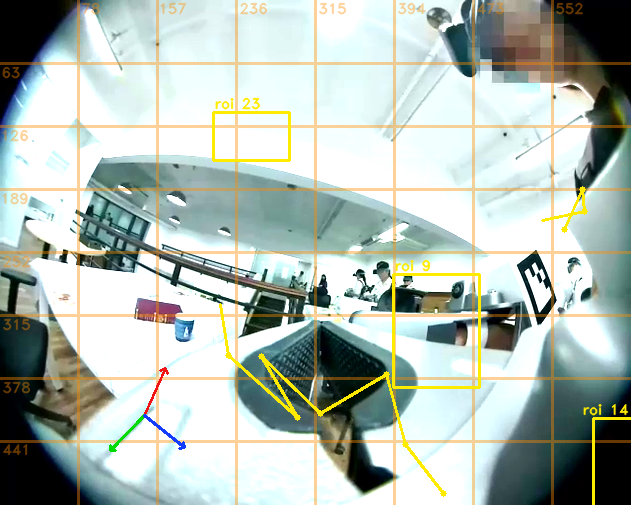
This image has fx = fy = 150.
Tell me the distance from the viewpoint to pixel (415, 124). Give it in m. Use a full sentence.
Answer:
From the viewpoint of this photo, pixel (415, 124) is 1.57 meters away.
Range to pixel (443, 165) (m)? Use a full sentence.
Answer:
Pixel (443, 165) is at a depth of 2.01 meters.
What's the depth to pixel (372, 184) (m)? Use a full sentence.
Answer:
Relative to the camera, pixel (372, 184) sits at a depth of 1.64 meters.
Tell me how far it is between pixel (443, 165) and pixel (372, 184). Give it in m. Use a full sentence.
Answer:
The Euclidean distance from pixel (443, 165) to pixel (372, 184) measures 1.81 meters.
